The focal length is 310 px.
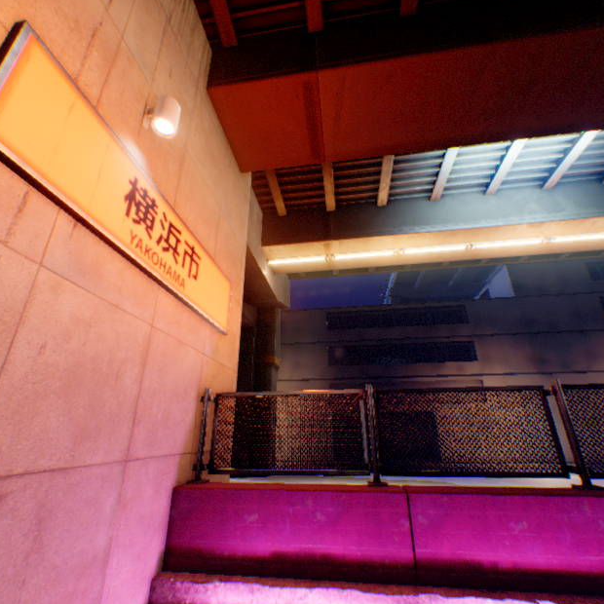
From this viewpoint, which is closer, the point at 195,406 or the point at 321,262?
the point at 195,406

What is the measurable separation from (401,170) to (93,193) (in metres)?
9.25

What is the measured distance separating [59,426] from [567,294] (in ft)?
104

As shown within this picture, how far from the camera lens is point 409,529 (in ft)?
11.6

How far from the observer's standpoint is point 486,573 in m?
3.31

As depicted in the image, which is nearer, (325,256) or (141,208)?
(141,208)

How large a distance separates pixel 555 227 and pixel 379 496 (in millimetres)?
10772

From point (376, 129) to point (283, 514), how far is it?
23.8ft

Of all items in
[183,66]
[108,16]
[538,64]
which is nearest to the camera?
[108,16]

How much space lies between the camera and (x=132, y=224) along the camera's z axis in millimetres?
3420

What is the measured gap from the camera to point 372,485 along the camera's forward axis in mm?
4049

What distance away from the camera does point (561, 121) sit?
6.67 metres

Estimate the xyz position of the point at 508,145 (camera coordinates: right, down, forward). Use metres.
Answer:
(5.89, -4.47, 8.98)

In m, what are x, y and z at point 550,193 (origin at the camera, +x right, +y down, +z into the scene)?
(8.08, -3.53, 10.19)

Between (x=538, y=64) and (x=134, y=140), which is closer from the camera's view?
(x=134, y=140)

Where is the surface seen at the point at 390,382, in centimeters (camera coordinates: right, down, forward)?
(681, 622, 2414)

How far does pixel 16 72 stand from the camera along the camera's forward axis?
2.25m

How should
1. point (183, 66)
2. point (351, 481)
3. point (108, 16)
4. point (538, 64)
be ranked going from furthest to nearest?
point (351, 481) → point (538, 64) → point (183, 66) → point (108, 16)

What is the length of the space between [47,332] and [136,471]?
186 cm

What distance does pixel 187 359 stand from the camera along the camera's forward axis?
15.2 feet

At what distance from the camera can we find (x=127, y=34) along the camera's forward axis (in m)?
3.69

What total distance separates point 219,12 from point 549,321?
92.4 ft

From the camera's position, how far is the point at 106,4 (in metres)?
3.38
